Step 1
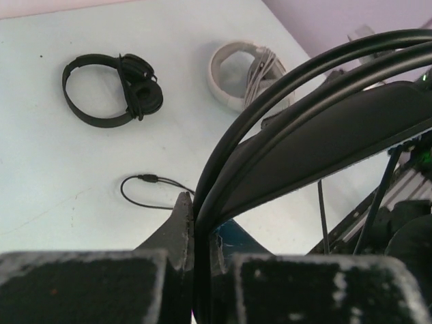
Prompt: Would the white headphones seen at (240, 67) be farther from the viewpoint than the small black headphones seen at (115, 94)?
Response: yes

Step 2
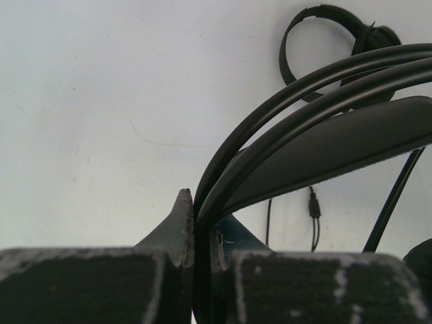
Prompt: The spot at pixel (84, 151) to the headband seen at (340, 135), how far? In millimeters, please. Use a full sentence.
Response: The vector from the spot at pixel (84, 151) to the headband seen at (340, 135) has a length of 370 millimeters.

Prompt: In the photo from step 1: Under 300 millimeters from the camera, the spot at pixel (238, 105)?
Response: no

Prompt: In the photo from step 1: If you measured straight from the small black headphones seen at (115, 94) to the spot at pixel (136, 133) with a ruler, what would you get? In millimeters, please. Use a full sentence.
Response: In the real scene, the small black headphones seen at (115, 94) and the spot at pixel (136, 133) are separated by 96 millimeters, point to point.

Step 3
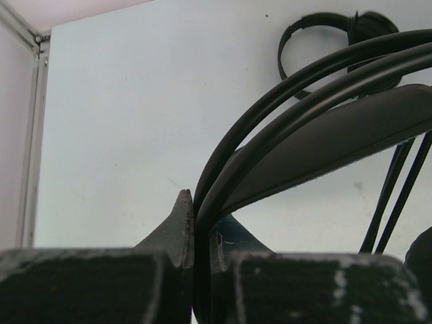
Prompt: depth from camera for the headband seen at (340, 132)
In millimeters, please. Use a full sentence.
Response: The headband seen at (340, 132) has a depth from the camera of 89 millimeters.

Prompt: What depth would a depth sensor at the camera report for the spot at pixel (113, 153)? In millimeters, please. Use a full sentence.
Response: Seen from the camera, the spot at pixel (113, 153) lies at a depth of 485 millimeters.

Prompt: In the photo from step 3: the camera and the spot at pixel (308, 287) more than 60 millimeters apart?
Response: no

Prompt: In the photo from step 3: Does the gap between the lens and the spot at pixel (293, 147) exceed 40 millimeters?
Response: yes

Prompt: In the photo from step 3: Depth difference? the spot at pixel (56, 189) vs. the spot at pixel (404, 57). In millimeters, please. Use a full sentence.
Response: Relative to the spot at pixel (404, 57), the spot at pixel (56, 189) is further back by 401 millimeters.

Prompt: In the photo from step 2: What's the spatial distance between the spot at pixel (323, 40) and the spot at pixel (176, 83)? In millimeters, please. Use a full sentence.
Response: The 3D distance between the spot at pixel (323, 40) and the spot at pixel (176, 83) comes to 247 millimeters.

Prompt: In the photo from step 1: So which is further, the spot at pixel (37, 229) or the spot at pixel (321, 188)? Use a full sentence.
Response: Ranking the spot at pixel (37, 229) and the spot at pixel (321, 188) by depth, the farther comes out as the spot at pixel (321, 188).

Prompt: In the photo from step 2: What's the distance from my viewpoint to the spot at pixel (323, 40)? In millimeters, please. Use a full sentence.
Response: From where the picture was taken, the spot at pixel (323, 40) is about 469 millimeters away.

